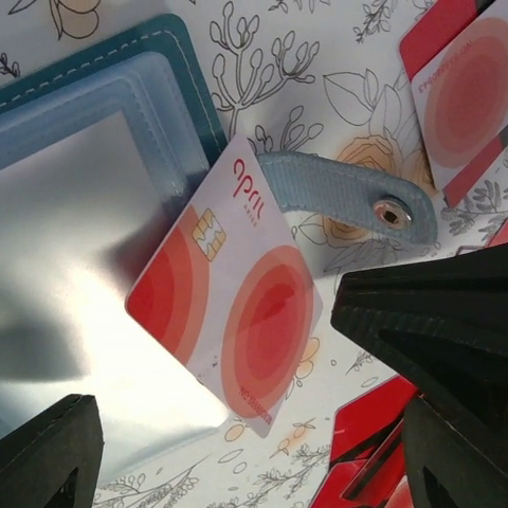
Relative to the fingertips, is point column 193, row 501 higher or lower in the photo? Point column 193, row 501 is lower in the photo.
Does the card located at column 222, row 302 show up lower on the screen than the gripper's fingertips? No.
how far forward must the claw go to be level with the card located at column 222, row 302 That'd be 3.1 centimeters.
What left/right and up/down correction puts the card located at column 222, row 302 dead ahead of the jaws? 0.8 centimeters left and 0.9 centimeters up should do it.
